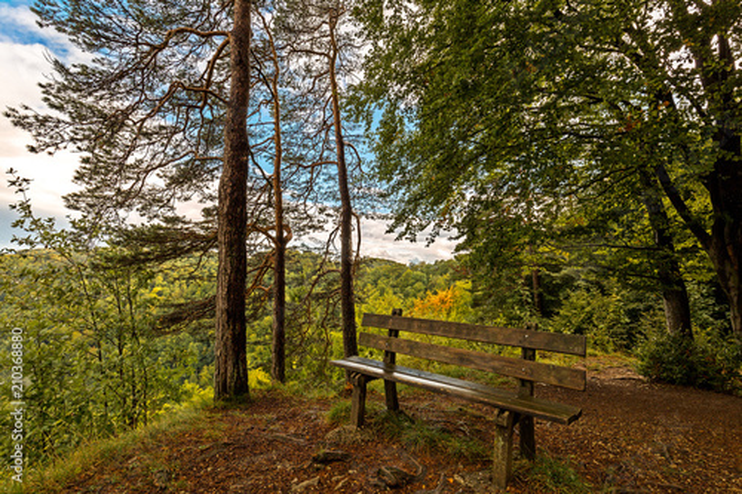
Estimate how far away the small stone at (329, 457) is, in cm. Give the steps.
Edge pixels: (313, 456), (350, 456)
Physical size ≈ 33.8 cm
Size in the image = 350 - 313 = 37 px
Focal length ≈ 310 px
Depth = focal length * physical size / size in the image = 310 * 33.8 / 37 = 283.2 cm
